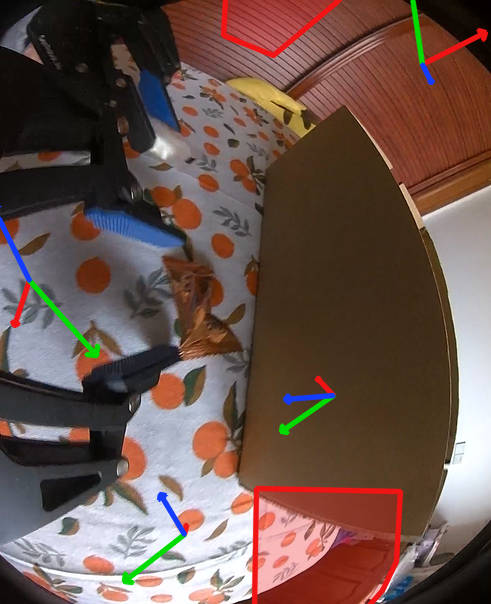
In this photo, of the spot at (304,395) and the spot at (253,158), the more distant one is the spot at (253,158).
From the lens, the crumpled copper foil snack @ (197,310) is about 11.7 centimeters away.
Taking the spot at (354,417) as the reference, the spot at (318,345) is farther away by 3.0 centimeters.
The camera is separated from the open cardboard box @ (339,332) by 10.1 centimeters.
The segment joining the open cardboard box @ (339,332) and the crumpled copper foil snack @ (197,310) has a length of 7.0 centimeters.
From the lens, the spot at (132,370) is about 7.8 centimeters away.
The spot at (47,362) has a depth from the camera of 8.1 centimeters.
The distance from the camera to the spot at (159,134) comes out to 11.0 centimeters.
